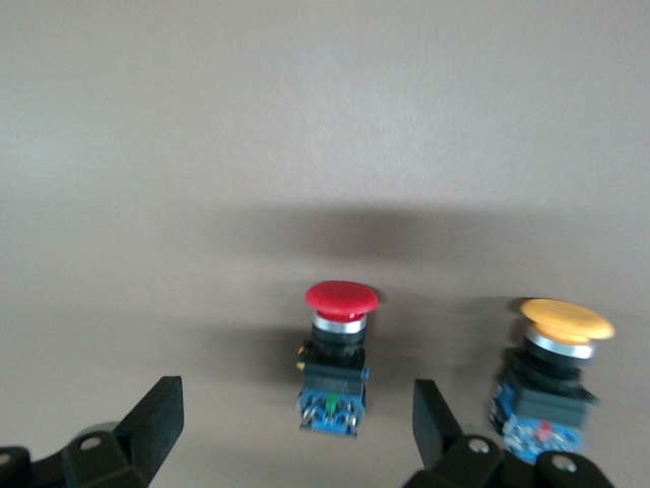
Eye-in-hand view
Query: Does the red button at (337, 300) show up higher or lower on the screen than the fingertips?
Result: higher
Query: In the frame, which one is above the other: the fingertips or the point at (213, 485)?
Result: the fingertips
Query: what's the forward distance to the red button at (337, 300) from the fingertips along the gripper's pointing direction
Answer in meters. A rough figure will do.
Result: approximately 0.04 meters
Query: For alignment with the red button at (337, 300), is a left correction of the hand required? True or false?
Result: false
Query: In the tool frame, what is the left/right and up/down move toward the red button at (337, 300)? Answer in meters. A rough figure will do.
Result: 0.02 meters right and 0.03 meters up
